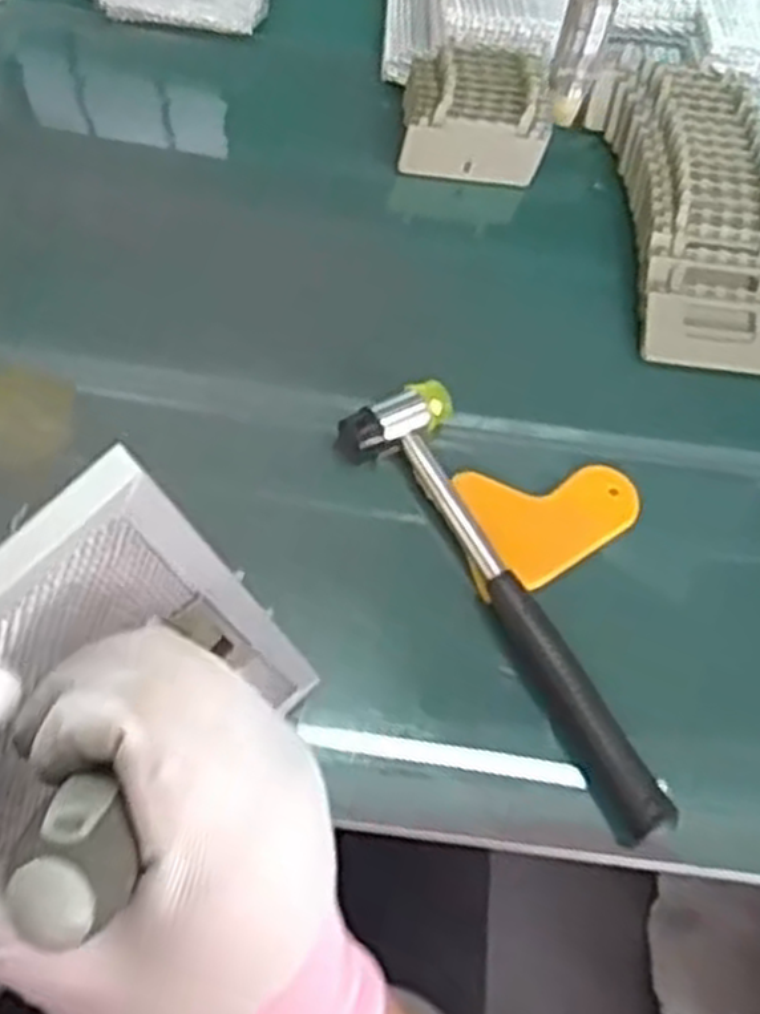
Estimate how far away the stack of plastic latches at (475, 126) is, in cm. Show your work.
Opposite edges: (402, 117), (551, 117)
Real size ≈ 9.6 cm
Apparent size = 551 - 402 = 149 px
Focal length ≈ 1050 px
Distance from the camera = focal length · real size / apparent size = 1050 · 9.6 / 149 = 67.7 cm
